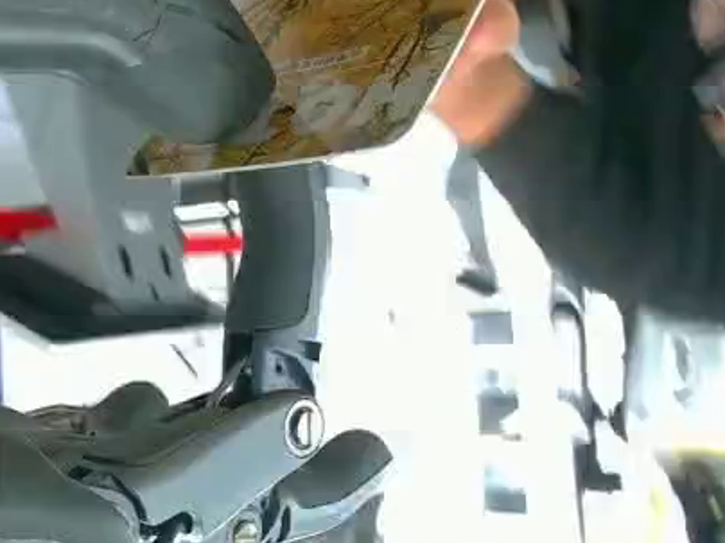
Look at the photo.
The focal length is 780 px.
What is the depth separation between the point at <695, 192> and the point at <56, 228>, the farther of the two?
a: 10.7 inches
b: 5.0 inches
a

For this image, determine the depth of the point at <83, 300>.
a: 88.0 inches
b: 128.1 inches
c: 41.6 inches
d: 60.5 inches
c

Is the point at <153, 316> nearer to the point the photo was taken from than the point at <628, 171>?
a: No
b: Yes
a

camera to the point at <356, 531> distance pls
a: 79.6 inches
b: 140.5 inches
b

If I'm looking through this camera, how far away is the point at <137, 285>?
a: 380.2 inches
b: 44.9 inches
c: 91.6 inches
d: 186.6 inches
b

